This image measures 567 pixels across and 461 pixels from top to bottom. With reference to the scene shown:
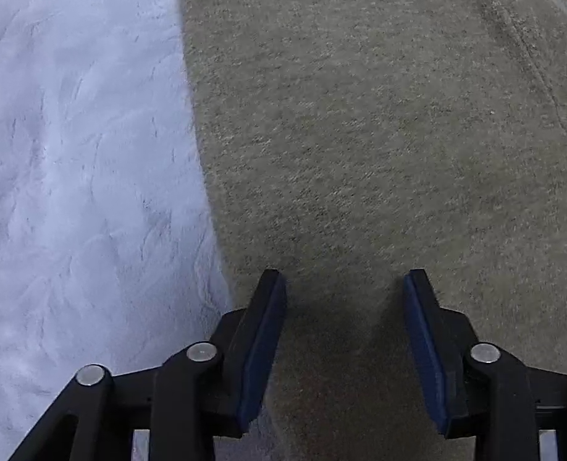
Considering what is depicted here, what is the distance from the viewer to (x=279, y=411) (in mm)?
151

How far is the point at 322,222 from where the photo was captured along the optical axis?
0.150m

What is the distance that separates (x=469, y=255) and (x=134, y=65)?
17.8 cm

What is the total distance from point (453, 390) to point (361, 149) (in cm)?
10.7

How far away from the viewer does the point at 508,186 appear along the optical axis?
15.4 cm

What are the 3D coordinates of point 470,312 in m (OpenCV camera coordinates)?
(0.080, 0.038, 0.151)

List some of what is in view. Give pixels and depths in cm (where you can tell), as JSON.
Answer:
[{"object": "lavender blanket", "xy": [1, 130]}, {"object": "olive-brown knit sweater", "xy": [391, 156], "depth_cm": 15.3}]

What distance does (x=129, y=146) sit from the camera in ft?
0.525

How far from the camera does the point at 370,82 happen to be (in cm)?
15.5

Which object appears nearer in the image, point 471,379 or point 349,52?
point 471,379

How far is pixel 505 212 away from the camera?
0.504 feet

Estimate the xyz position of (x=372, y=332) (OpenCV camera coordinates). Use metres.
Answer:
(0.035, 0.042, 0.149)

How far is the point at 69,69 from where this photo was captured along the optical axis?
161 millimetres

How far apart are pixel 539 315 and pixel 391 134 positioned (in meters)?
0.115

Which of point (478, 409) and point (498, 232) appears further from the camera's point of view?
point (498, 232)

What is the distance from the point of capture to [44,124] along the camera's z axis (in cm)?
16.3

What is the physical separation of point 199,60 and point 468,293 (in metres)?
0.157
